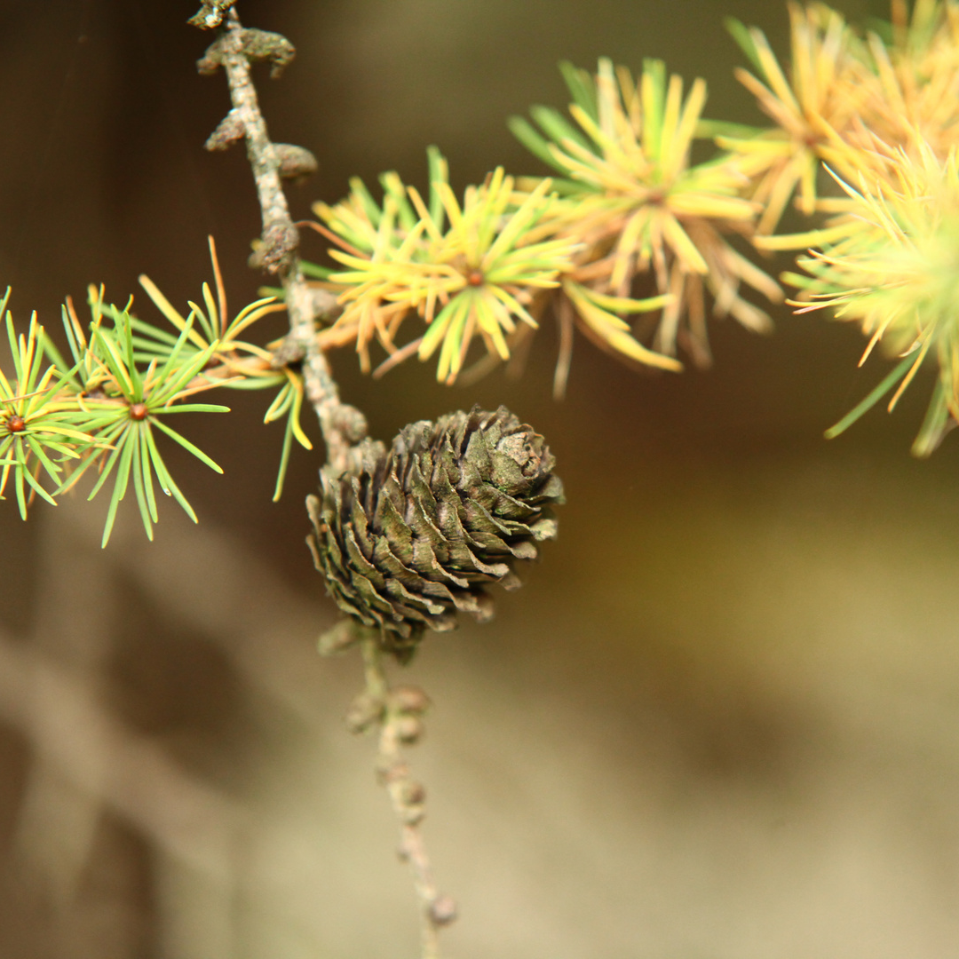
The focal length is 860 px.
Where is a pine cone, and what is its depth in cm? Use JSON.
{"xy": [433, 522], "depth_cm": 9.7}
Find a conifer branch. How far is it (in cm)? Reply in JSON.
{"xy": [279, 227], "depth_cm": 9.9}
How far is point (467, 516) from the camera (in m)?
0.096
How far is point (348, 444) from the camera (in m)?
0.105
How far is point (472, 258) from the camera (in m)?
0.104
